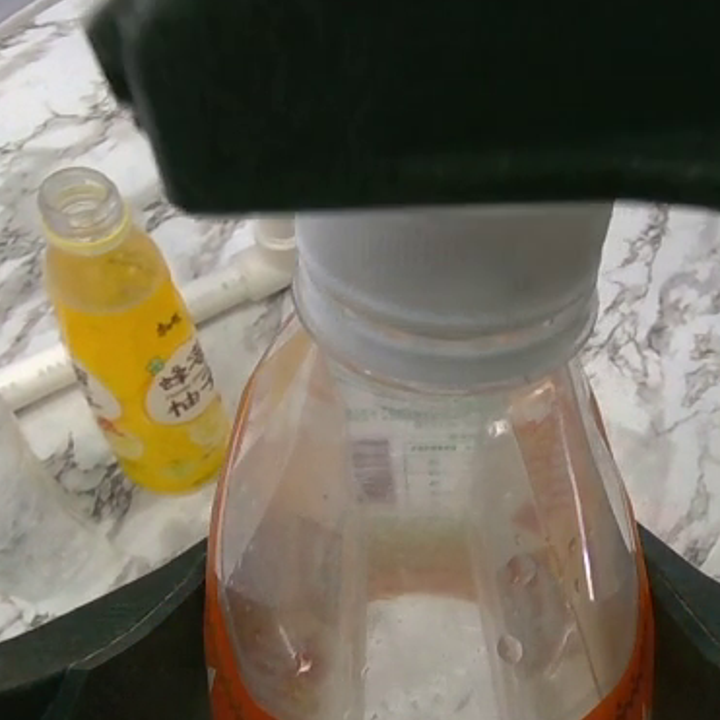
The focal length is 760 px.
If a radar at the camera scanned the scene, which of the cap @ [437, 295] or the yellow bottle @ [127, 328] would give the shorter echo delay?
the cap
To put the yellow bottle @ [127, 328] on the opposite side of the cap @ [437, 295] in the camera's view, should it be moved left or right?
right
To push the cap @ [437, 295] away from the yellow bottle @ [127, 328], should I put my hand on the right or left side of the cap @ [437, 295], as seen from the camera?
left
